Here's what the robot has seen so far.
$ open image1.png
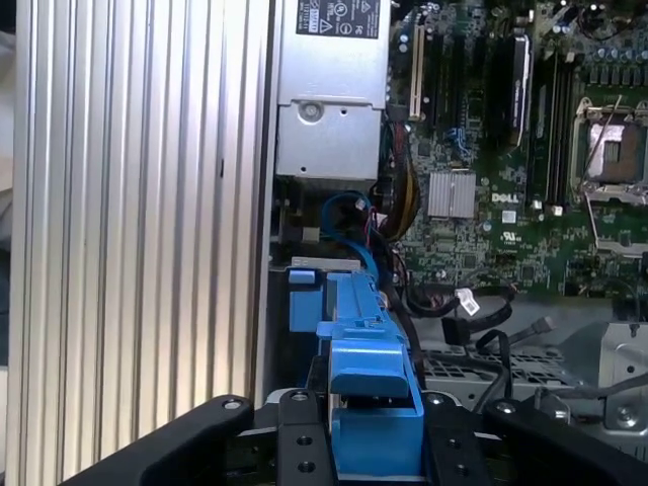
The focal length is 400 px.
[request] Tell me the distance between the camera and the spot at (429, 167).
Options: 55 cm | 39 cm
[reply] 39 cm
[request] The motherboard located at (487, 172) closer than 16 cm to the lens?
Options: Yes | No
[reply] No
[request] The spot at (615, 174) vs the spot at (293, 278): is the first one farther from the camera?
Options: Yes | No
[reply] Yes
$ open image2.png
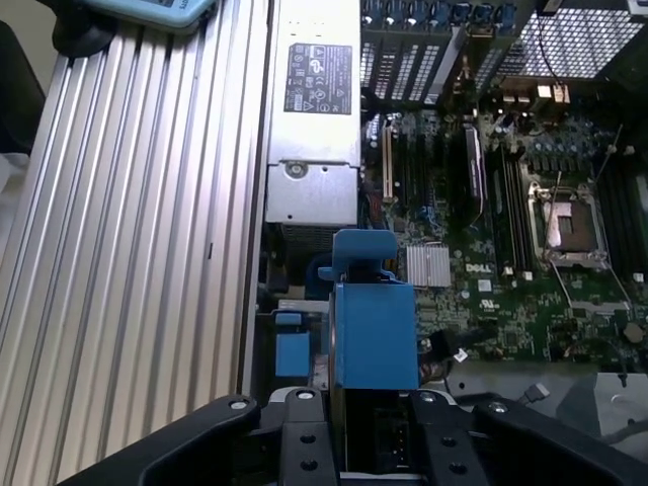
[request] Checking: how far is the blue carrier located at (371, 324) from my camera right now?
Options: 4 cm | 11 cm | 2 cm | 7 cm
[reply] 11 cm
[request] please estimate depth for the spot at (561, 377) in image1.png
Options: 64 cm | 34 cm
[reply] 34 cm
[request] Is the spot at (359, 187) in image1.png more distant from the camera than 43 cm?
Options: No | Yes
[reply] No
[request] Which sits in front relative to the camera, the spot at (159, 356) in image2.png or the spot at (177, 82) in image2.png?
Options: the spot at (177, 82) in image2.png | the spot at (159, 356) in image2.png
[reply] the spot at (159, 356) in image2.png
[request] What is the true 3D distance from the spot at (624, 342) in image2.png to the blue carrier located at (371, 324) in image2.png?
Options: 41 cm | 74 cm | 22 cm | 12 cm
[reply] 41 cm
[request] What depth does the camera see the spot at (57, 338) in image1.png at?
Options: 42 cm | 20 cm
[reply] 42 cm
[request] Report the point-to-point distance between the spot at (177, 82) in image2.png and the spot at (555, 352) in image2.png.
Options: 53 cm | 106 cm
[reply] 53 cm
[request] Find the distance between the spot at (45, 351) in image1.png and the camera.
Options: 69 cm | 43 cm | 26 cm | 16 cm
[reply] 43 cm
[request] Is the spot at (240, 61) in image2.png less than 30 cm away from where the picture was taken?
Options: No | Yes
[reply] No
